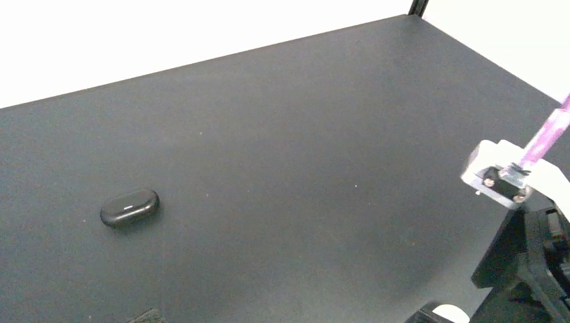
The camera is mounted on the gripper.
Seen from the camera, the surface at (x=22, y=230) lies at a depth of 34.5 cm.
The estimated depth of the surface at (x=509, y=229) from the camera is 22.9 cm.
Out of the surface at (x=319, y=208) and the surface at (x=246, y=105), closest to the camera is the surface at (x=319, y=208).
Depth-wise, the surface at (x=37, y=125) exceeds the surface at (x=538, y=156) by 27.3 cm.
